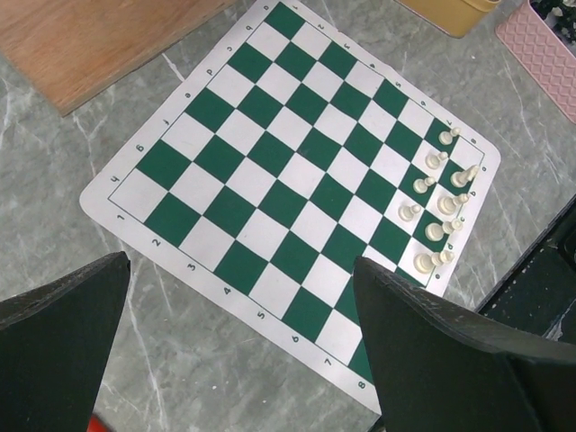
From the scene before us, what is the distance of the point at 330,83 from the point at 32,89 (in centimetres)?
29.6

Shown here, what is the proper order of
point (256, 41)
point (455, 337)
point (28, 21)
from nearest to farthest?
1. point (455, 337)
2. point (28, 21)
3. point (256, 41)

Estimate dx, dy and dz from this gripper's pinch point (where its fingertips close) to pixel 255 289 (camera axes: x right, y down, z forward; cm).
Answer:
(-1.1, 4.7, 19.6)

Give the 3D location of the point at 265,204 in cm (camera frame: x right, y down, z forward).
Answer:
(-2.3, -1.1, 36.9)

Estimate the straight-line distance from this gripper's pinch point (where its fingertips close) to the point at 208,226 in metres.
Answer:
0.205

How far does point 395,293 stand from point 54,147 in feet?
1.074

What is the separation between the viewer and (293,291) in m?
0.355

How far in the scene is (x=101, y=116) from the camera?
0.343 metres

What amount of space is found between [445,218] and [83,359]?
0.398 metres

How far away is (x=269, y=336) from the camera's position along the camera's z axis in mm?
338

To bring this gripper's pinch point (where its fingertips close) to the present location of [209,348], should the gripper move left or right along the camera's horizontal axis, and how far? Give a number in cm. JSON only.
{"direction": "left", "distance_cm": 4.8}

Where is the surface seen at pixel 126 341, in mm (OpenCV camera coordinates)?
(-130, 101, 301)

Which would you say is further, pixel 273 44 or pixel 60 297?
pixel 273 44

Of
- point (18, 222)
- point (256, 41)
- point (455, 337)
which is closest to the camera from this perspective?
point (455, 337)

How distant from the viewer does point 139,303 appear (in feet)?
1.022

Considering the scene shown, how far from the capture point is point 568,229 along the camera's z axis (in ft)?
1.577

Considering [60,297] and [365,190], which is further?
[365,190]

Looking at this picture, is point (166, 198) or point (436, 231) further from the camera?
point (436, 231)

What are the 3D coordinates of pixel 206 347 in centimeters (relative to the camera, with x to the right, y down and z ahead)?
(-6.9, 11.0, 31.9)

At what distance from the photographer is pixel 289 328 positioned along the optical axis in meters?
0.345

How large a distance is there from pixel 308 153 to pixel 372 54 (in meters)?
0.161

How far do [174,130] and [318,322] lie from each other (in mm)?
222

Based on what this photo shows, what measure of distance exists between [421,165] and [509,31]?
249 mm

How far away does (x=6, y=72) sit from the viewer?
12.80 inches

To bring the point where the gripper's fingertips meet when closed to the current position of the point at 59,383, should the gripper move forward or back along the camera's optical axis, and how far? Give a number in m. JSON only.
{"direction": "back", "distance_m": 0.055}

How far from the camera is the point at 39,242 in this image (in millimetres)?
299

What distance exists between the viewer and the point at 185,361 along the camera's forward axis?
0.312m
